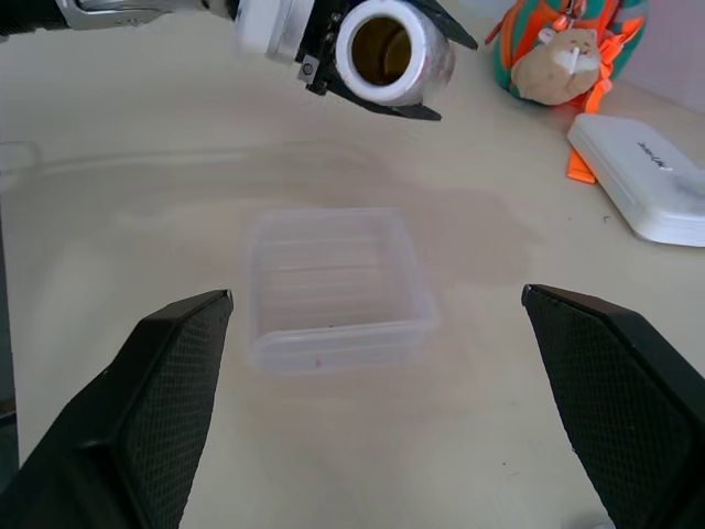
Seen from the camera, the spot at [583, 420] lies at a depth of 0.078 m.
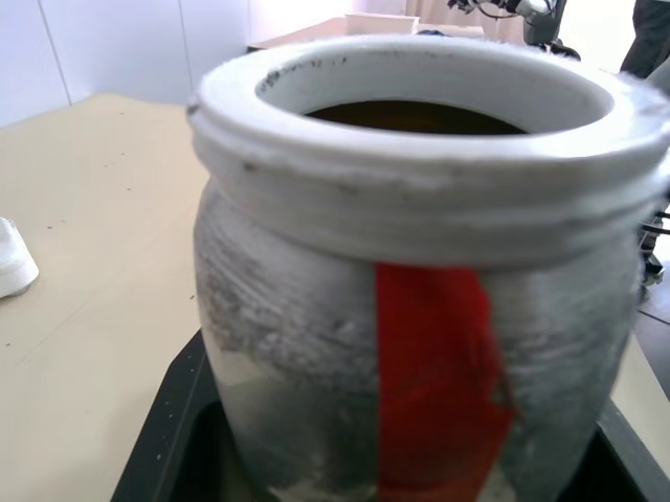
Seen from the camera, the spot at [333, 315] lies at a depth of 0.049 m.
